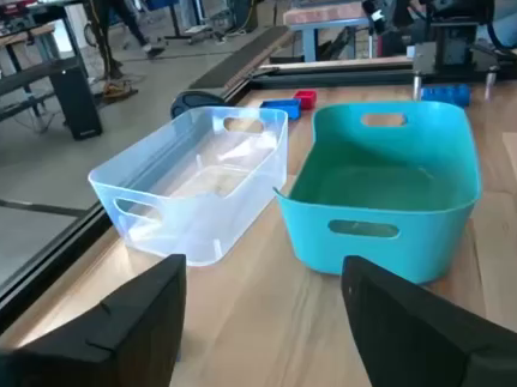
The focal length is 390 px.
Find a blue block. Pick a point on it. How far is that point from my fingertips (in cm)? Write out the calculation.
Where the fingertips would meet: pixel (272, 275), depth: about 11.0 cm
Blue block: pixel (454, 95), depth: about 56.1 cm
Ahead = object depth - fingertip depth = 56.1 - 11.0 = 45.1 cm
Right of the fingertips: about 30.6 cm
Down from the fingertips: about -18.2 cm
Total distance = sqrt(ahead^2 + right^2 + down^2) = sqrt(45.1^2 + 30.6^2 + (-18.2)^2) = 57.5 cm
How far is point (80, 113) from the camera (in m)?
3.191
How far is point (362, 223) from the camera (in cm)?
27.5
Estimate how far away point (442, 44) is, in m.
0.623
